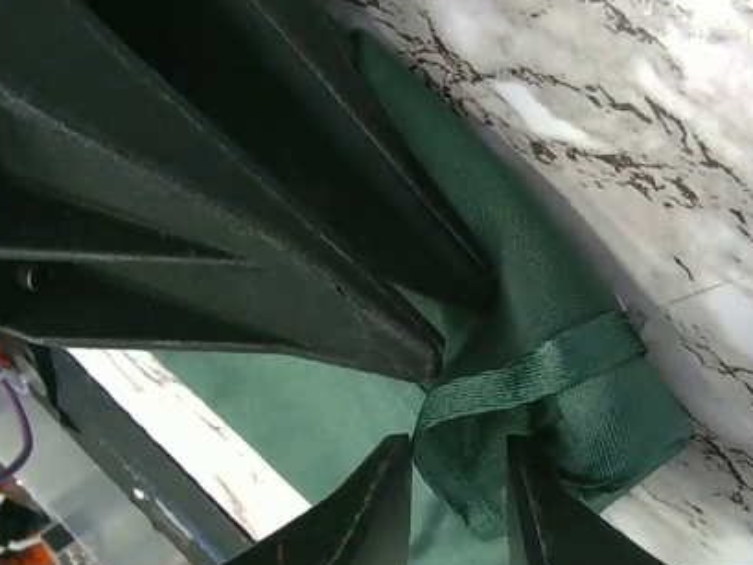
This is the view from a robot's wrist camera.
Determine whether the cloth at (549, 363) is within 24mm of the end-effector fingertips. no
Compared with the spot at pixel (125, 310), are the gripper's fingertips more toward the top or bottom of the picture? bottom
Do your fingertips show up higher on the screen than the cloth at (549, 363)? no
